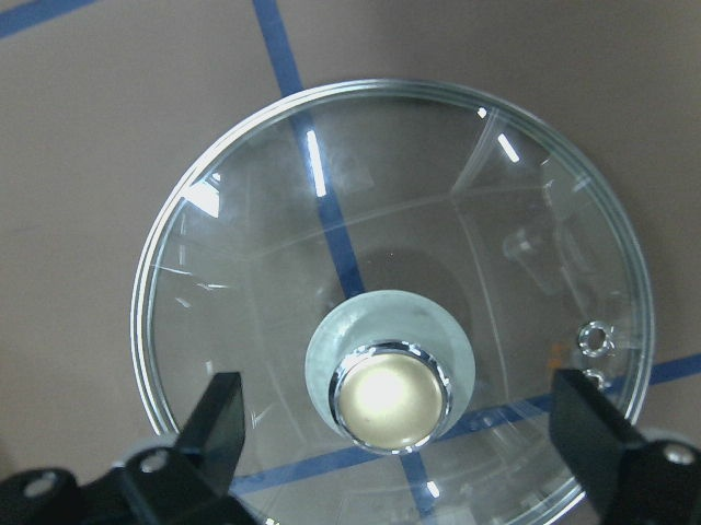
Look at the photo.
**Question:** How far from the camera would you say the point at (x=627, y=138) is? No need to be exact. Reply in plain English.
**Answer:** In this image, the depth of the point at (x=627, y=138) is roughly 20 cm.

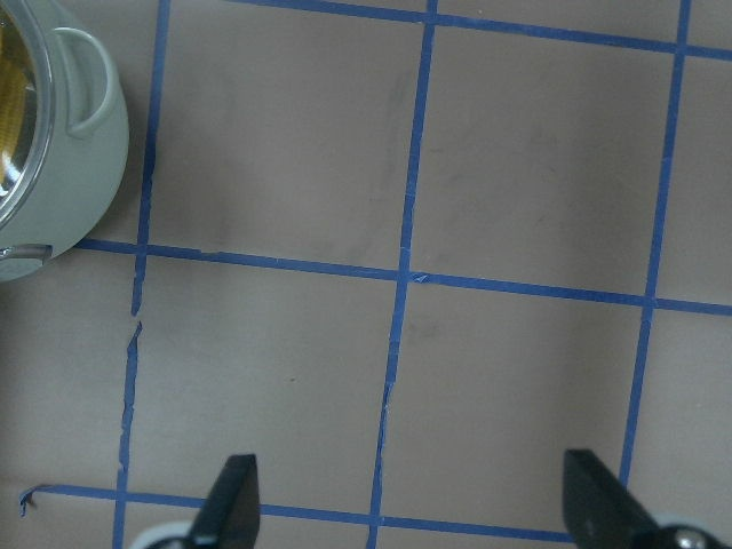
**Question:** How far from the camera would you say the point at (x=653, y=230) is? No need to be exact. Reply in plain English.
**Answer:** In this image, the depth of the point at (x=653, y=230) is roughly 50 cm.

